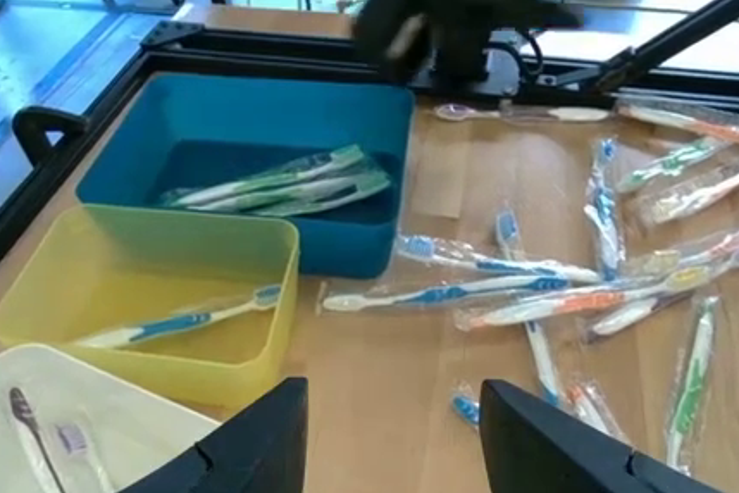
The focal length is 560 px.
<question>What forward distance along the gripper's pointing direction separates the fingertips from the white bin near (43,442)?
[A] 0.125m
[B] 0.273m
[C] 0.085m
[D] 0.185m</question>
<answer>D</answer>
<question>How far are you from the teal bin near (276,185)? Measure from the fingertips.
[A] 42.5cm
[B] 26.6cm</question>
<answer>A</answer>
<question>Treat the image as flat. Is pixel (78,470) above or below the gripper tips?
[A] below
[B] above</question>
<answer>A</answer>
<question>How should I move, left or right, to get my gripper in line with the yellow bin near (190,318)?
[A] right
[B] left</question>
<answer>B</answer>
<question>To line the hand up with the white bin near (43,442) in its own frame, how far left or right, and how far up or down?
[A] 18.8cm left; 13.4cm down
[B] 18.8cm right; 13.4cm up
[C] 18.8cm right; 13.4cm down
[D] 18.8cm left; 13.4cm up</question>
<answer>A</answer>
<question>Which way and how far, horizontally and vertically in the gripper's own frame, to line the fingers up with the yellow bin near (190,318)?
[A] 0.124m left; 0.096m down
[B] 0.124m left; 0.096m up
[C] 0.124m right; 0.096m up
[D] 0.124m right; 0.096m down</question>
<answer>A</answer>
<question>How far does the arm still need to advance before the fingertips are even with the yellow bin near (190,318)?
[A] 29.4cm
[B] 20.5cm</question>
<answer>A</answer>
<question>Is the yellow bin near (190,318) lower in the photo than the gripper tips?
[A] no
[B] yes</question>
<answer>A</answer>
